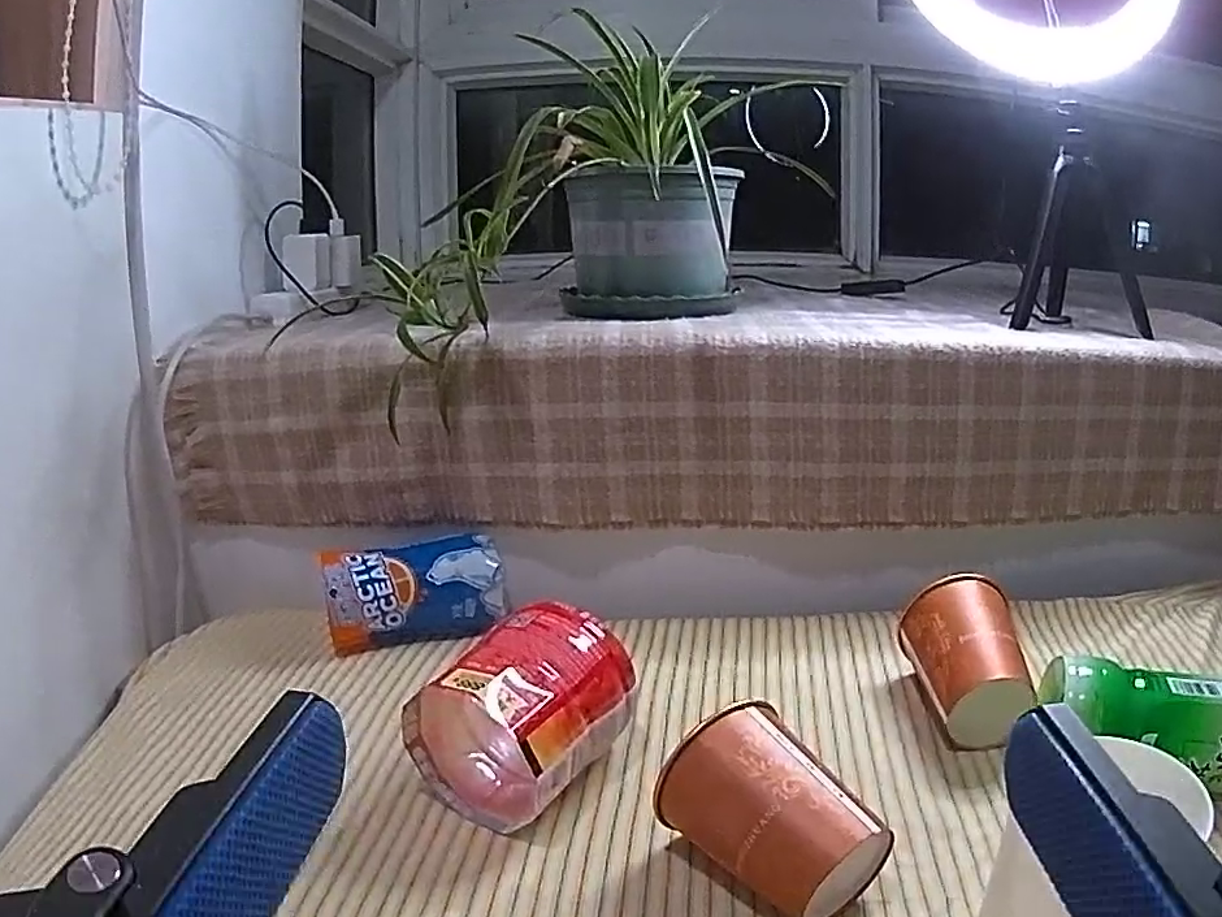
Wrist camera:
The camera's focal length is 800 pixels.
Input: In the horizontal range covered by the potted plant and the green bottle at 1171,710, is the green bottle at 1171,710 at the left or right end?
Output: Right
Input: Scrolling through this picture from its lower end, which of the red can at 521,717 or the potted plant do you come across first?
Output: The red can
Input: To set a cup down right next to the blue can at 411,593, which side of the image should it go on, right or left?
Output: Left
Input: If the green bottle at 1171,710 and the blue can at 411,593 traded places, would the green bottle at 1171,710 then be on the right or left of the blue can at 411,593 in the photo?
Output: Left
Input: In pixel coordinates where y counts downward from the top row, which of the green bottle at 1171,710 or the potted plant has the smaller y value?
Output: The potted plant
